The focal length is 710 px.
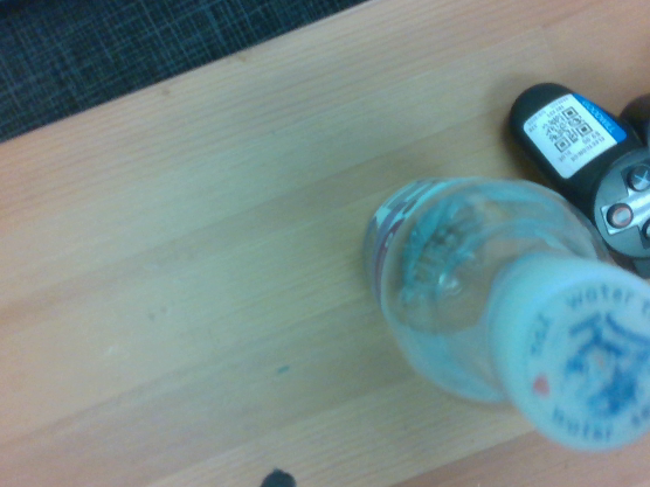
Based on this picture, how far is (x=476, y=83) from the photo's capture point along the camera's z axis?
358mm

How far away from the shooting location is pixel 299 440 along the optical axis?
36.3cm

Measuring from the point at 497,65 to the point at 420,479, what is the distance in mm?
213

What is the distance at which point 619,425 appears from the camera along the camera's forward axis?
5.87 inches

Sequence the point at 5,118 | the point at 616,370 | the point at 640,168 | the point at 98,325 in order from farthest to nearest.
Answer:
the point at 5,118, the point at 98,325, the point at 640,168, the point at 616,370

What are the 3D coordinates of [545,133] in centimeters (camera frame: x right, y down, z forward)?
(10.3, -5.1, 33.0)

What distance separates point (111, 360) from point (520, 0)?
0.898 feet

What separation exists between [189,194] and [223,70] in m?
0.06

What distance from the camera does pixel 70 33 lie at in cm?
85.5

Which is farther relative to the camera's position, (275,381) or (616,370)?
(275,381)

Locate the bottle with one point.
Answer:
(463, 290)

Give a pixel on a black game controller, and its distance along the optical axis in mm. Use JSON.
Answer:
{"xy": [603, 174], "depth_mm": 313}

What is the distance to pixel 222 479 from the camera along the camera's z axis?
1.189ft

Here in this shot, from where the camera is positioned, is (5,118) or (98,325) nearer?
(98,325)

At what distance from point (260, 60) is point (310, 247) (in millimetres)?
97

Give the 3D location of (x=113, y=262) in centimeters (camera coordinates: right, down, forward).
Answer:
(-10.6, 0.9, 35.6)

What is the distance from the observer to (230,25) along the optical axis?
33.92 inches

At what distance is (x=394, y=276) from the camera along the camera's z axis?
0.783 ft

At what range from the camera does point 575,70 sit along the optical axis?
1.178 feet
